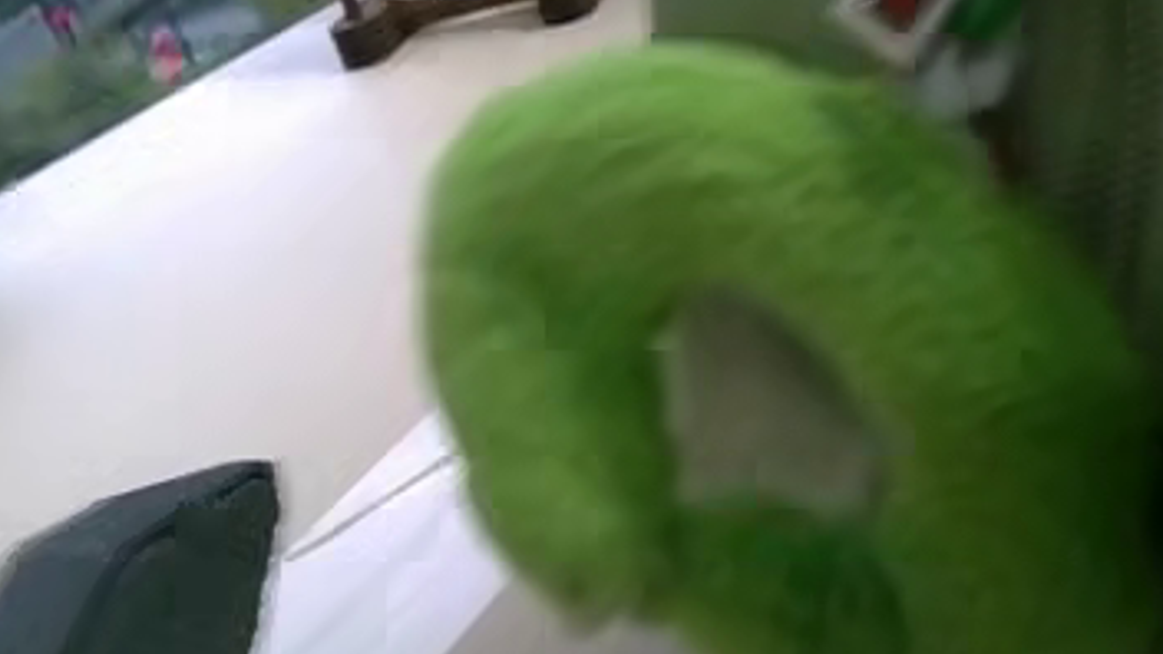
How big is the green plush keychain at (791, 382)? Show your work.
Real span ≈ 6.6 cm
Opposite edges: (432, 205), (1155, 562)
Span in pixels = √((1155 - 432)² + (562 - 205)²) = 806 px
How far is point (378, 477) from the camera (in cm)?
25.6
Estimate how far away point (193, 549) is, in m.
0.084
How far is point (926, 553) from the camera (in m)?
0.096
